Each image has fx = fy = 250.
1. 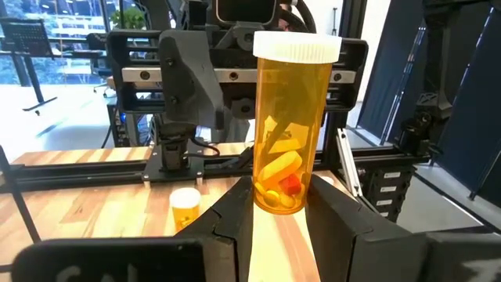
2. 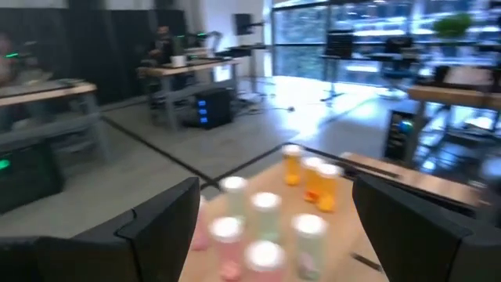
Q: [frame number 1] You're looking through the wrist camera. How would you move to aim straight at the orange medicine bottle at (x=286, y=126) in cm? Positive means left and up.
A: [-0.1, +3.2]
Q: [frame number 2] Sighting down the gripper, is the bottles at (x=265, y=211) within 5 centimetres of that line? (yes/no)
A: no
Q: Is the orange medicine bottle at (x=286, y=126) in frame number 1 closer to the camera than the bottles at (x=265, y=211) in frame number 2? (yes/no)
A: yes
